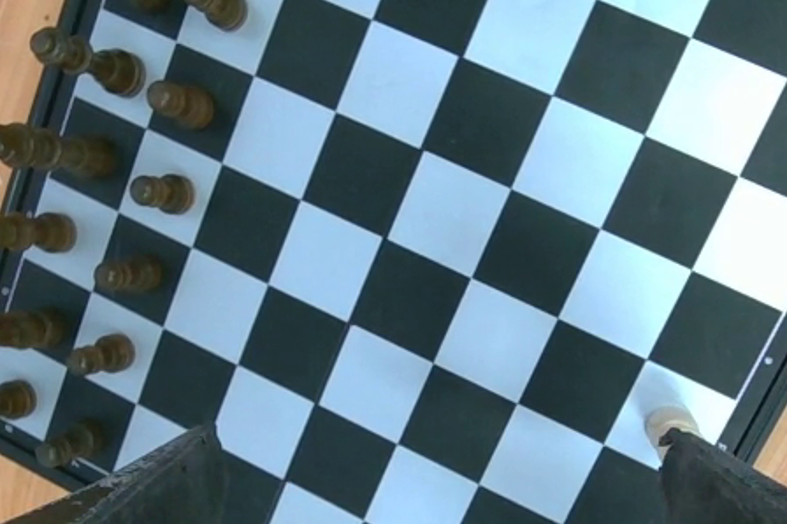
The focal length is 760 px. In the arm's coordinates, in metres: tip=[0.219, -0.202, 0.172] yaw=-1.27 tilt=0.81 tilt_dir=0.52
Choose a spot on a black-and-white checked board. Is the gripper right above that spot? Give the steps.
Black-and-white checked board: pixel (541, 162)
Going straight down, the gripper lands at: (525, 364)
Error right in the picture: about 0.005 m
Error up in the picture: about 0.073 m
Picture right, in the arm's axes = (cos(yaw), sin(yaw)) = (cos(-1.27), sin(-1.27)) = (0.296, -0.955)
Picture up, in the arm's axes = (-sin(yaw), cos(yaw)) = (0.955, 0.296)
Move = error right * picture right + error up * picture up = 0.005 * (0.296, -0.955) + 0.073 * (0.955, 0.296) = (0.071, 0.017) m
Target = tip + move = (0.219, -0.202) + (0.071, 0.017) = (0.290, -0.185) m
Length of the move = sqrt(0.071^2 + 0.017^2) = 0.073 m
Lined up (within 0.02 m)? 0.073 >= 0.02, so no
